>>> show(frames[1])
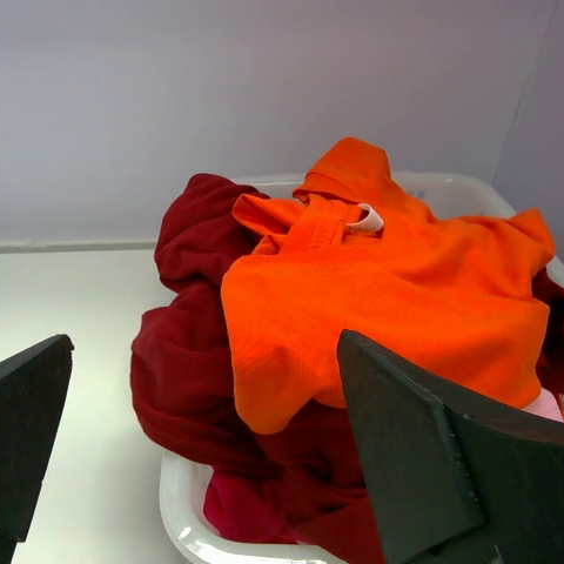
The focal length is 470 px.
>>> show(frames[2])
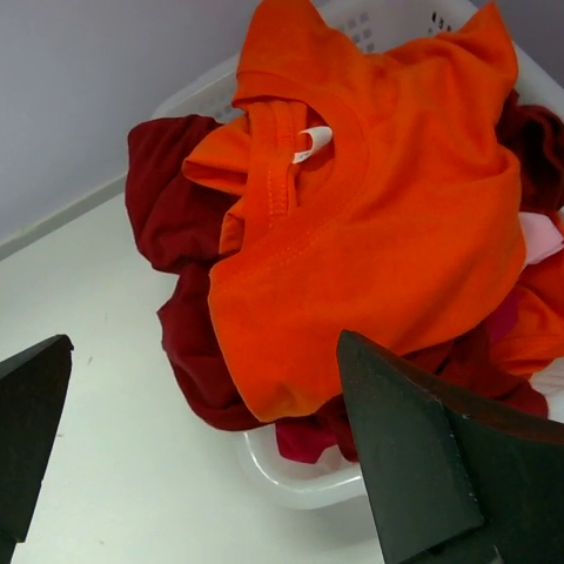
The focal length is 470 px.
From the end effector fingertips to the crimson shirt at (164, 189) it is 0.210 metres.
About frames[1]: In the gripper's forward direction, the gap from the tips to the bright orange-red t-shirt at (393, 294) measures 0.051 metres.
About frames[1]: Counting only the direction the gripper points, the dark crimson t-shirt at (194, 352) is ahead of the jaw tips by 0.041 metres.
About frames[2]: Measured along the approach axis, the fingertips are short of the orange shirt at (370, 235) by 0.081 metres.
